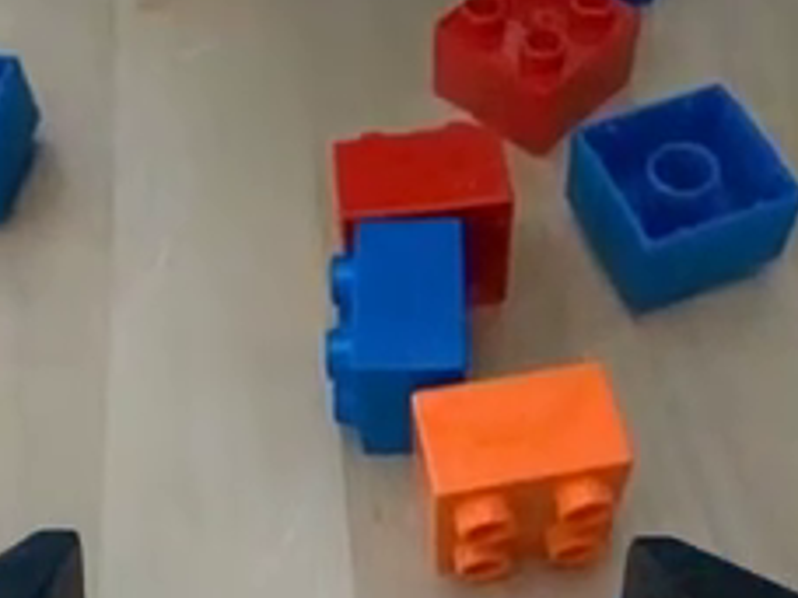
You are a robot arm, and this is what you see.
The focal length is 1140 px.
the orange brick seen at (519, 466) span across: 3.3 cm
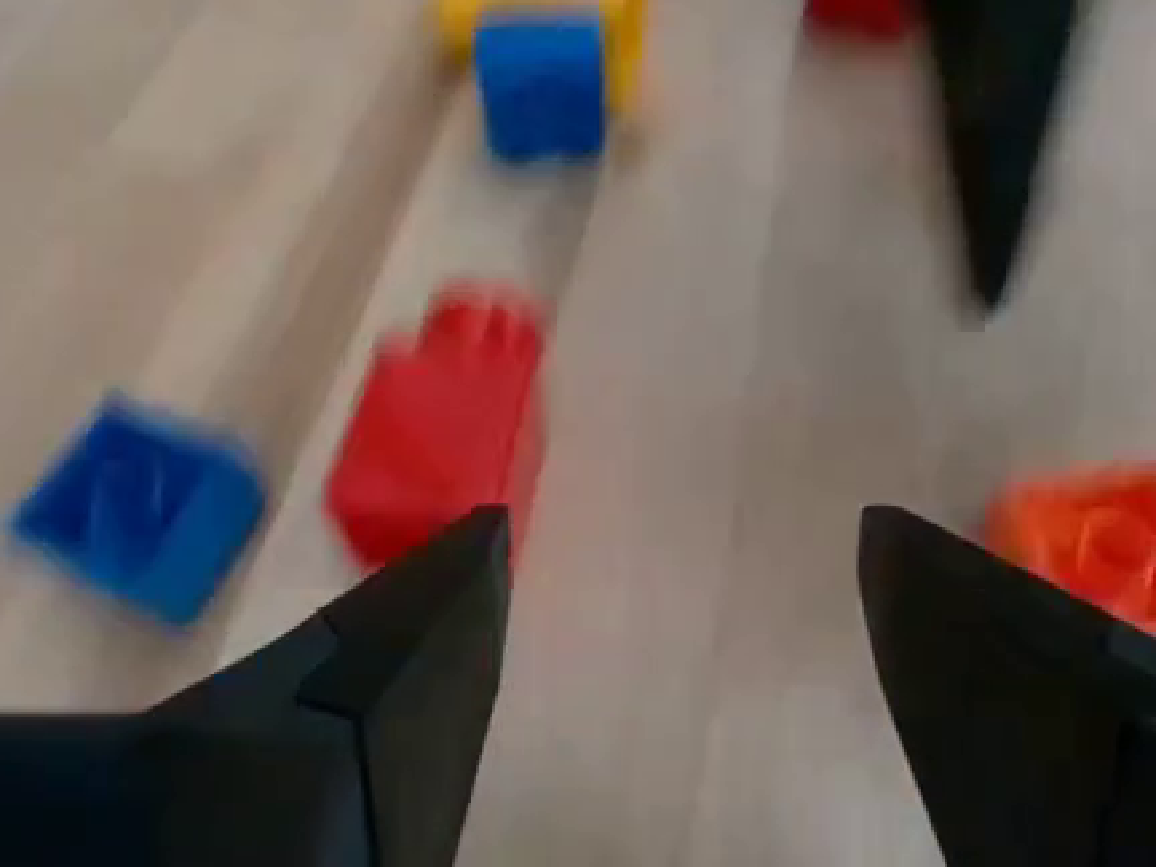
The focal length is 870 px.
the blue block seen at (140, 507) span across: 3.8 cm
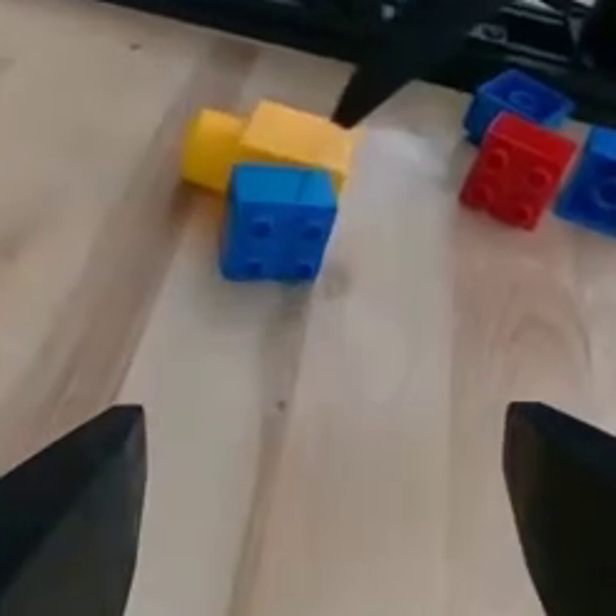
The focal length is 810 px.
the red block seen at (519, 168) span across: 3.2 cm
